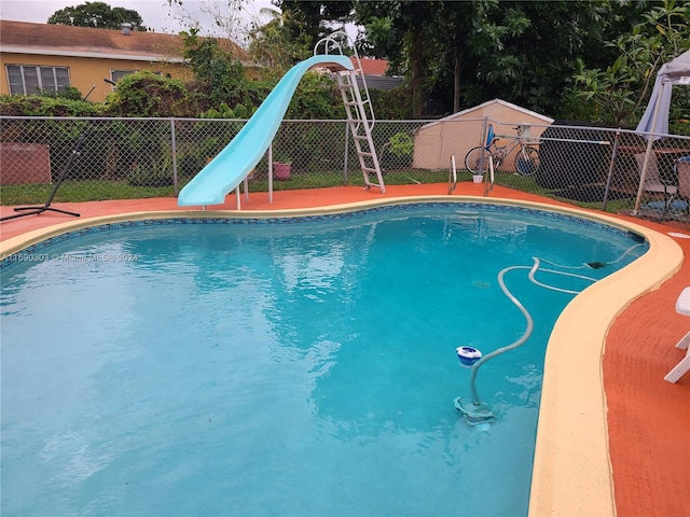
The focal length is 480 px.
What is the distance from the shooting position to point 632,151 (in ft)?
28.1

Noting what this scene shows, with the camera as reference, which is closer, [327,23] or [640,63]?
[640,63]

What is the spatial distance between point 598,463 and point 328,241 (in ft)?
15.7

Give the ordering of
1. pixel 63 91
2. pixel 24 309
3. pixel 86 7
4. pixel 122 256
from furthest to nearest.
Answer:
pixel 86 7
pixel 63 91
pixel 122 256
pixel 24 309

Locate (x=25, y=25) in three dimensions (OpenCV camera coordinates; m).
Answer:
(-10.93, -7.98, 16.55)

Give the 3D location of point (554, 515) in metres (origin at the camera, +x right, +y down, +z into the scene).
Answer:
(0.78, 0.96, 1.81)

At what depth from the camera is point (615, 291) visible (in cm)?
414

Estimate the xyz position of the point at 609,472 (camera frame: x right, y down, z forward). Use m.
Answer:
(1.11, 0.90, 2.03)

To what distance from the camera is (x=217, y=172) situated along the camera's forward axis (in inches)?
280

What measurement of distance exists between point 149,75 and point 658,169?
913 centimetres

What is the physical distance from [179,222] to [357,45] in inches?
517

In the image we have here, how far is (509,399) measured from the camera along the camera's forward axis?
10.3 ft

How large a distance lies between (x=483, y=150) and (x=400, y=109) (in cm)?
395

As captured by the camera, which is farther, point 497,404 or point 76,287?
point 76,287

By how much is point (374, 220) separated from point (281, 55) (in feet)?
20.6

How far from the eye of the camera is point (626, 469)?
207cm

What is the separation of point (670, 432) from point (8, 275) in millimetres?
5580

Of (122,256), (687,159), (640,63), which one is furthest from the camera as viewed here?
(640,63)

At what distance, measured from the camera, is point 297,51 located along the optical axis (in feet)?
40.2

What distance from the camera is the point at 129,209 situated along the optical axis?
23.0ft

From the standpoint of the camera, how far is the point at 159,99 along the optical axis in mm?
9211

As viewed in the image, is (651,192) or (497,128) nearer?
(651,192)

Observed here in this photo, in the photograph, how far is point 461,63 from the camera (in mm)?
12805
